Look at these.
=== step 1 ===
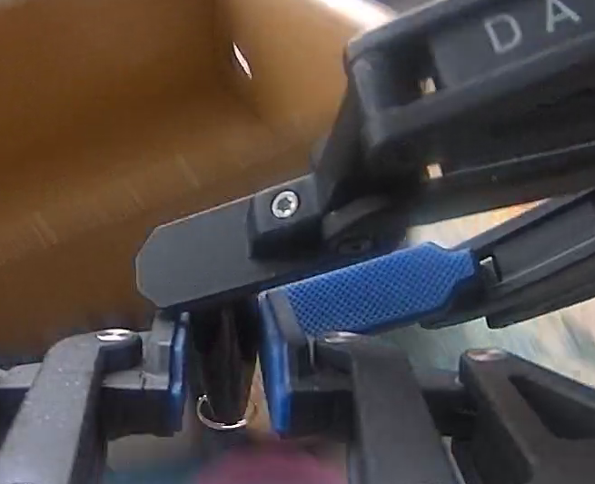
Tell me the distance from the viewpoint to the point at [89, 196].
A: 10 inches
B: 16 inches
B
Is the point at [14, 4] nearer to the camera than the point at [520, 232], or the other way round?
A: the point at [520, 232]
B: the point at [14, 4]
A
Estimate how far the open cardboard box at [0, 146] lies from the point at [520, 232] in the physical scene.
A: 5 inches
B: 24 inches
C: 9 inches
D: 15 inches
D
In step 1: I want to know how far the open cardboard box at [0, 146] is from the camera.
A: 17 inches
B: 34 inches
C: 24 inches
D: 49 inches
A
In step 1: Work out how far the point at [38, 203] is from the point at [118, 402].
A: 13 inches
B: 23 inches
A
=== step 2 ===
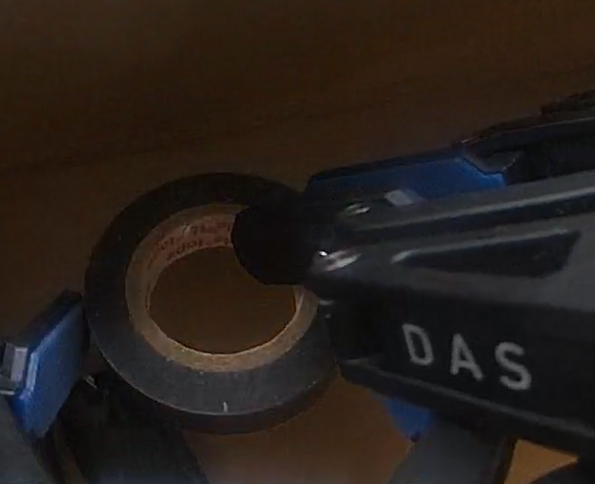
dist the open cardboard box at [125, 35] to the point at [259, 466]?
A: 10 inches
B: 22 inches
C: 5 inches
C
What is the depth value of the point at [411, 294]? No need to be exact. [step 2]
3 inches
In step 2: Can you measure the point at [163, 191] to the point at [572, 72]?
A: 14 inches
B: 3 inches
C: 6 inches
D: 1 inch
C
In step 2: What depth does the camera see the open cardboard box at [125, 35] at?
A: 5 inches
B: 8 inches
A
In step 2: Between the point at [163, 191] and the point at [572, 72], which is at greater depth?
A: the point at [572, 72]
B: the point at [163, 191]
A
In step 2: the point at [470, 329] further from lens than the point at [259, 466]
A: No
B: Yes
A
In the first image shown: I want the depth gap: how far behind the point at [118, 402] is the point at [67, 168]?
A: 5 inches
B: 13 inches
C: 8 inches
B
